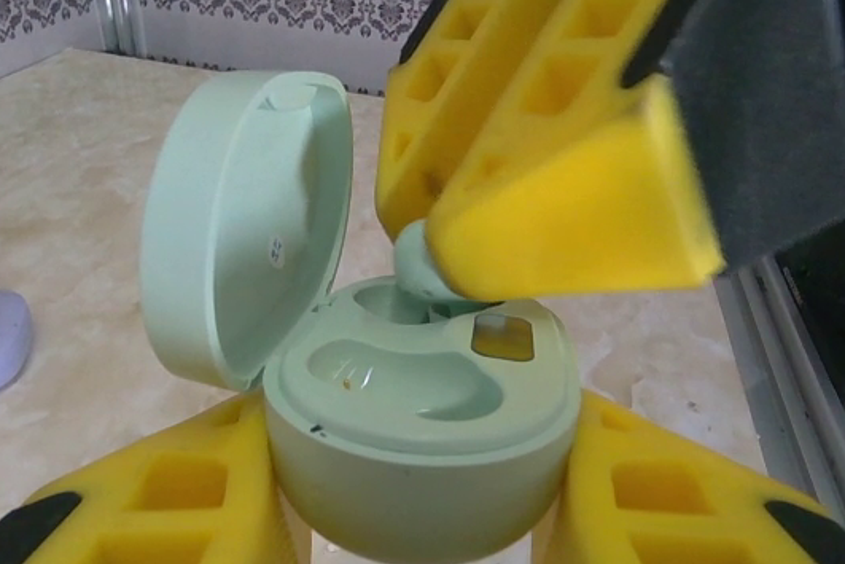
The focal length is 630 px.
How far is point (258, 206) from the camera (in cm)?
9.3
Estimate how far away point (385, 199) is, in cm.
10.4
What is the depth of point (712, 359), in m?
0.38
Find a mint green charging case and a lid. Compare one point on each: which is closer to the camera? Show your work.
Mint green charging case: at (459, 432), depth: about 6.4 cm
Lid: at (250, 190), depth: about 9.0 cm
Depths: 6.4 < 9.0
Closer to the camera: mint green charging case
